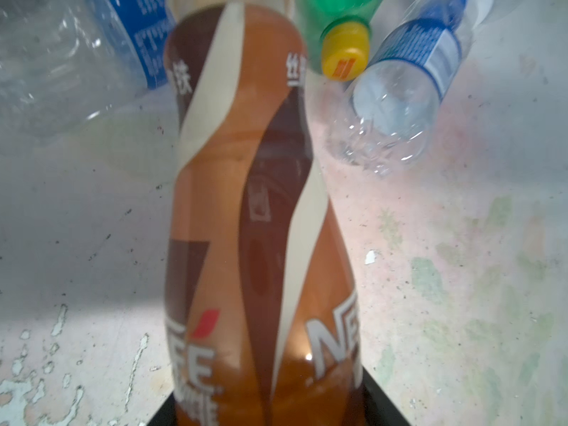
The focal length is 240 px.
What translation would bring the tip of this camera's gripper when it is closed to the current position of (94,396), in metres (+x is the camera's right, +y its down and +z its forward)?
(-0.106, 0.041, 0.038)

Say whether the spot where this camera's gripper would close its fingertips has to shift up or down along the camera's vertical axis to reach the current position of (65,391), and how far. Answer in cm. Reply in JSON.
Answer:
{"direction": "down", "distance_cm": 3.6}

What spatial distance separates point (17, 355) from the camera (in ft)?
0.387

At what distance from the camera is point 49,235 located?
0.421ft

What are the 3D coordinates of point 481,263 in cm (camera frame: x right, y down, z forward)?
(20.0, 4.9, 24.6)

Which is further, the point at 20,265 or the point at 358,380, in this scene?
the point at 20,265

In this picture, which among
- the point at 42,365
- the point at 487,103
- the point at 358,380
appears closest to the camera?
the point at 358,380

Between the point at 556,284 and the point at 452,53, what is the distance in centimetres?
29.9

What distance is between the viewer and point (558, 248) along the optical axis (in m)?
0.293

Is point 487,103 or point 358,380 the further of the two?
point 487,103

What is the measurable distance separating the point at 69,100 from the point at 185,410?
0.553ft

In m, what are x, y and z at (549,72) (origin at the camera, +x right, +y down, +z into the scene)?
(0.310, -0.152, 0.308)

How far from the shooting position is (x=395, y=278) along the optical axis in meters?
0.207

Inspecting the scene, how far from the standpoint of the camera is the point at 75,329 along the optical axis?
12.8 cm

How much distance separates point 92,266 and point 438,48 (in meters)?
0.246

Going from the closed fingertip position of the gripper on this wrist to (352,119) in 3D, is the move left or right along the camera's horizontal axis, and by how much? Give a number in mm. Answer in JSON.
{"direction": "right", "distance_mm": 50}

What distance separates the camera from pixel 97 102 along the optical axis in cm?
14.3

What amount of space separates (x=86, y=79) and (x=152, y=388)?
17.8cm

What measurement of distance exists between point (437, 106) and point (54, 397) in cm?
28.4

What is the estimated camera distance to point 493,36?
0.277 meters

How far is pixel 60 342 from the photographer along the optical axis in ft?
0.410

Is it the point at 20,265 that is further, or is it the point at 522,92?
the point at 522,92

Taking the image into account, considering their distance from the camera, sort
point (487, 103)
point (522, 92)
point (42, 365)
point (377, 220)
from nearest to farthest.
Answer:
1. point (42, 365)
2. point (377, 220)
3. point (487, 103)
4. point (522, 92)

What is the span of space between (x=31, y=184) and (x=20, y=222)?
20 millimetres

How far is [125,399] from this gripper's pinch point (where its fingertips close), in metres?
0.111

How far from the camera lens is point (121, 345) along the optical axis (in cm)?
13.4

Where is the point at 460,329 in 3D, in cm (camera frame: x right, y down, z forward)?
(17.0, 10.6, 22.9)
